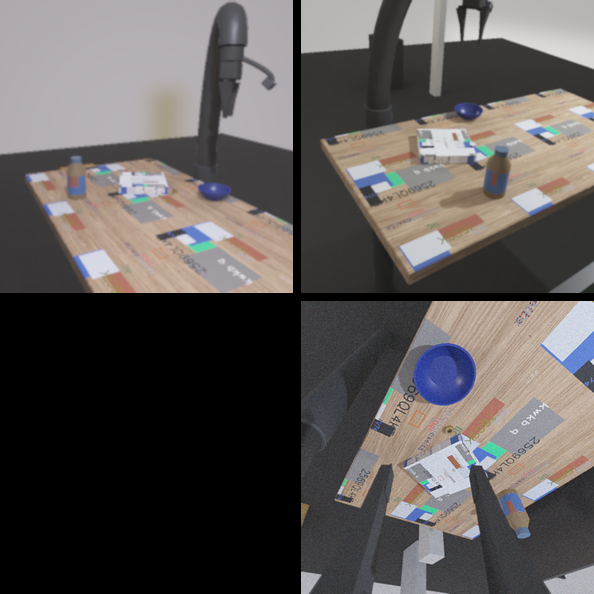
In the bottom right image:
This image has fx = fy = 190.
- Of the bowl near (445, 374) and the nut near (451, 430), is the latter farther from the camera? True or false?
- true
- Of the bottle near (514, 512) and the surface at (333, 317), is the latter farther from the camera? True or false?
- true
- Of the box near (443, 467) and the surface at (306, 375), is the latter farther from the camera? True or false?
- true
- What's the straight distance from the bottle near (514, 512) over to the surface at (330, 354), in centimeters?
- about 129.3 centimeters
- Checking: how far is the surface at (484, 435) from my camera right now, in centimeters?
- about 41.4 centimeters
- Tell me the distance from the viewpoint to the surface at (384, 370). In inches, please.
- about 47.1 inches
